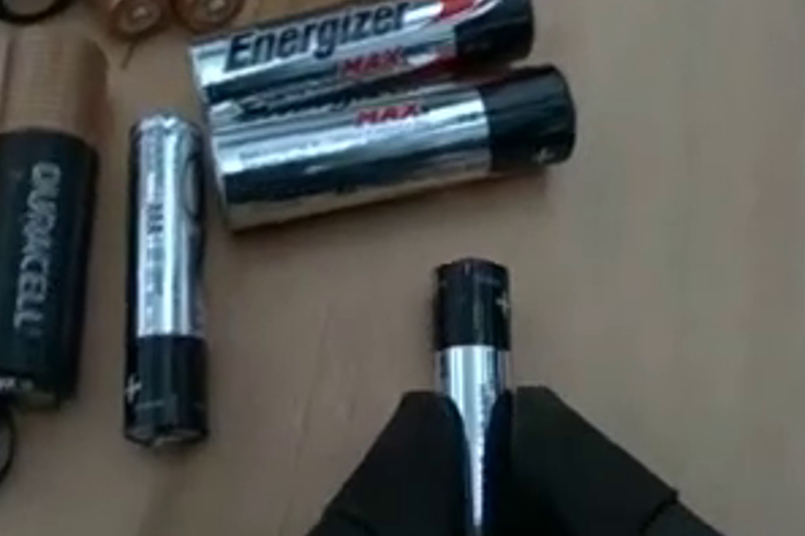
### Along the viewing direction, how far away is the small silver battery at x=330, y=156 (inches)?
Roughly 4.4 inches from the viewpoint.

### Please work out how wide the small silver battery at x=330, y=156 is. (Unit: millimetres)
Best guess: 13 millimetres.

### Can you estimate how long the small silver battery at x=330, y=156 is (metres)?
About 0.048 metres.

